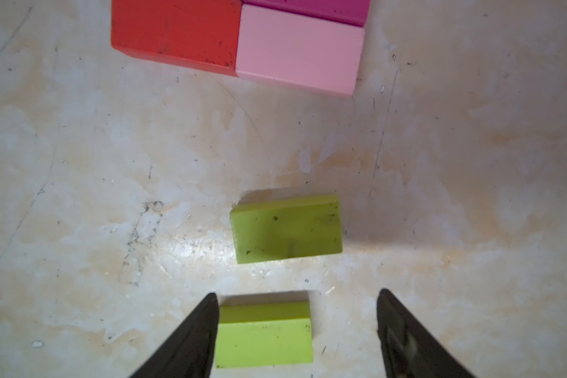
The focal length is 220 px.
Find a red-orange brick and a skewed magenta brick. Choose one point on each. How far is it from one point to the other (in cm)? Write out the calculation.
Red-orange brick: at (173, 25), depth ≈ 10.7 cm
Skewed magenta brick: at (340, 3), depth ≈ 10.6 cm
Gap across the image ≈ 8.0 cm
Depth gap = 10.7 − 10.6 = 0.1 cm
Straight-line distance = √(gap across the image² + depth gap²) = √(8.0² + 0.1²) = 8.0 cm
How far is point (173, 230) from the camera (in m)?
0.138
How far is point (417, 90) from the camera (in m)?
0.128
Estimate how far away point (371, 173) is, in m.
0.135
